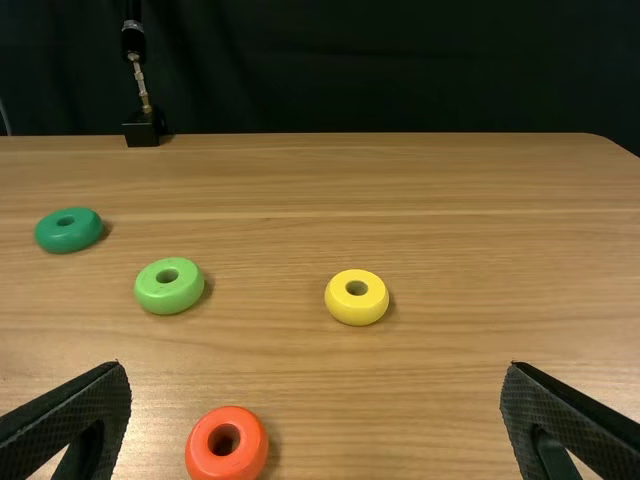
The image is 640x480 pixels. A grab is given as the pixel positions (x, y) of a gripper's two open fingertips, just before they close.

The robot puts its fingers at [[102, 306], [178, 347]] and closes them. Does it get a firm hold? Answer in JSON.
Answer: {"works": false, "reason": "misses"}

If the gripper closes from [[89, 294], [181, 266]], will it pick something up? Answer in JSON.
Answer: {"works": false, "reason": "slips"}

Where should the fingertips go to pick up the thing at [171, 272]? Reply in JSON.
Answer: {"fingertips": [[123, 306], [216, 278]]}

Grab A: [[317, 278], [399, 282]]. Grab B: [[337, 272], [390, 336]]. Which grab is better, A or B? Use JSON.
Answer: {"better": "B", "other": "slips"}

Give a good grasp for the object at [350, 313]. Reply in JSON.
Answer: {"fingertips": [[312, 299], [400, 309]]}

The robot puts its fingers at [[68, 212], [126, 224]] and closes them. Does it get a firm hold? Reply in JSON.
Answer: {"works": false, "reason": "slips"}

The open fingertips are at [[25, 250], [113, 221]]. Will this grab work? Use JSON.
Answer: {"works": true}

